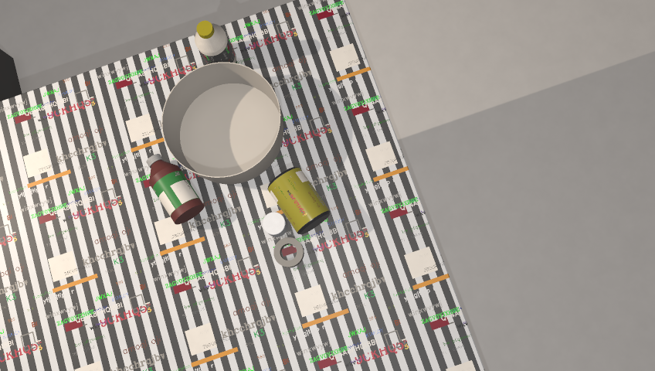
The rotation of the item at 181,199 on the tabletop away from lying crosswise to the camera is 55°.
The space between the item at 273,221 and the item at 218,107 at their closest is 0.080 meters.
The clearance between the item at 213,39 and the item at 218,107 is 0.019 meters.
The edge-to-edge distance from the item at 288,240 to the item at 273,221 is 0.008 meters.
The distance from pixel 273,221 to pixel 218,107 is 0.270 meters.
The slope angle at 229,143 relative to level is 0°.
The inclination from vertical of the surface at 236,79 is 6°.
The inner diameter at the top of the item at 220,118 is 0.220 meters.
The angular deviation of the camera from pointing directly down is 12°.
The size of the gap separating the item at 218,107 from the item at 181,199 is 0.012 meters.
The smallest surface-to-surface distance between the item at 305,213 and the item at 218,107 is 0.035 meters.
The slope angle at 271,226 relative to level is 0°.
